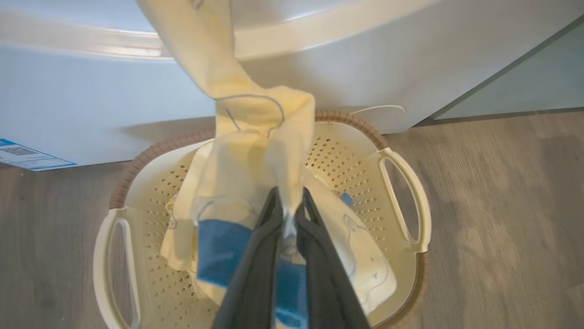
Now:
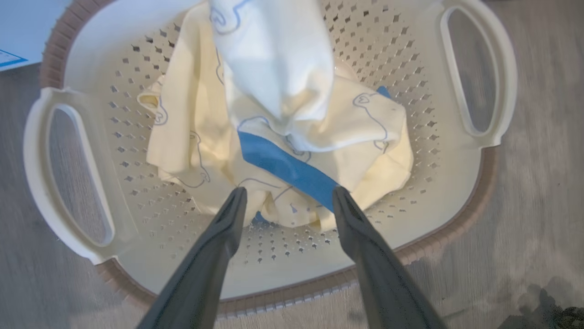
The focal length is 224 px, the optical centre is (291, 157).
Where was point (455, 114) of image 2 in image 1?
[397, 225]
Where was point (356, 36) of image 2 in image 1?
[328, 159]
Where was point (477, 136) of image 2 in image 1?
[412, 243]
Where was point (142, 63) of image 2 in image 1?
[173, 179]
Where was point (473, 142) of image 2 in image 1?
[411, 247]
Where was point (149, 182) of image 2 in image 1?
[164, 271]
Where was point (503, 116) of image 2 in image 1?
[423, 232]
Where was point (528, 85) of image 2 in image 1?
[472, 184]
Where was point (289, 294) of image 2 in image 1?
out of view
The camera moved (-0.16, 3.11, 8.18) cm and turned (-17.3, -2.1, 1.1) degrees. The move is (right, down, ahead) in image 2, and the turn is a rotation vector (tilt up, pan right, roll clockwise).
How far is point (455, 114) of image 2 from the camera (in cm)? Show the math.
In image 1: (397, 225)
Lens distortion: small
With the camera's turn undone = (397, 225) rotated by (17.3, 2.1, -1.1) degrees = (403, 154)
Disparity in x = 403 - 455 = -52 px
Pixels from centre = 403 - 291 = 112 px
Depth = (focal length * move right - pixels from centre * move ahead) / disparity = (224 * (-0.16) - 112 * 8.18) / (-52) = (-35.84 - 916.16) / (-52) = -952 / (-52) = 18.3 cm
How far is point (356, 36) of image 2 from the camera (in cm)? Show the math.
In image 1: (328, 159)
Lens distortion: small
With the camera's turn undone = (328, 159) rotated by (17.3, 2.1, -1.1) degrees = (338, 88)
Disparity in y = 88 - 36 = 52 px
Pixels from centre = 88 - 157 = -69 px
Depth = (focal length * move down - pixels from centre * move ahead) / disparity = (224 * 3.11 - (-69) * 8.18) / 52 = (696.64 - (-564.42)) / 52 = 1261.06 / 52 = 24.3 cm
